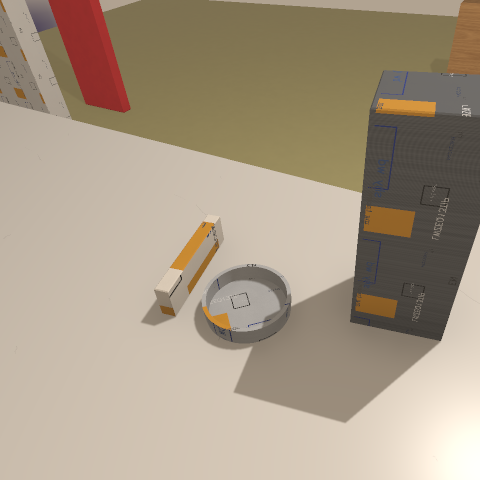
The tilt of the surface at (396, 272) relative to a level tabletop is 90°.
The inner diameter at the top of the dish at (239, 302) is 6.6 cm.
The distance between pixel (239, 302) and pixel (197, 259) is 5.4 cm.
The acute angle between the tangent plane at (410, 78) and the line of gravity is 90°.
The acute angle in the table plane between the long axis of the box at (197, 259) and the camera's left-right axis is 68°.
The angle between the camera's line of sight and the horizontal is 40°.
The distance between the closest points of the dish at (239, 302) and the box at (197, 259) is 1.8 cm.
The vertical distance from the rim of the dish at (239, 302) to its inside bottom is 1.4 cm.
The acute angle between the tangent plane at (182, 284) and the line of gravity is 0°.
